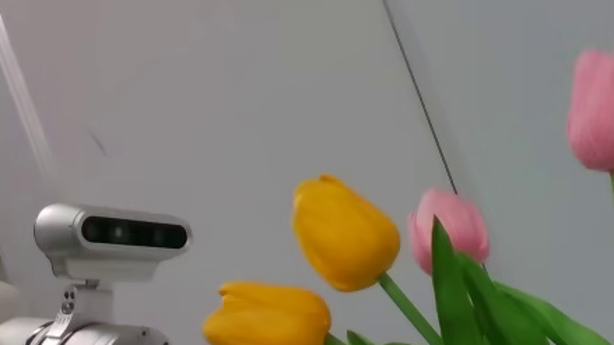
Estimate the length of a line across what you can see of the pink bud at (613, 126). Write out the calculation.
Actual span ≈ 4.4 cm
Edges: (613, 53), (613, 169)
Apparent span = 169 - 53 = 116 px
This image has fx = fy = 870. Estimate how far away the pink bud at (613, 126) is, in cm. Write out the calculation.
Depth = focal length · actual span / apparent span = 870 · 4.4 / 116 = 33.0 cm
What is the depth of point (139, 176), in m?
0.791
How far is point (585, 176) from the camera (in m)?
0.771
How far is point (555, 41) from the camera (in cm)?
75.8
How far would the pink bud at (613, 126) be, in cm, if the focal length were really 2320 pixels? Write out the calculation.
Depth = focal length · actual span / apparent span = 2320 · 4.4 / 116 = 88.0 cm
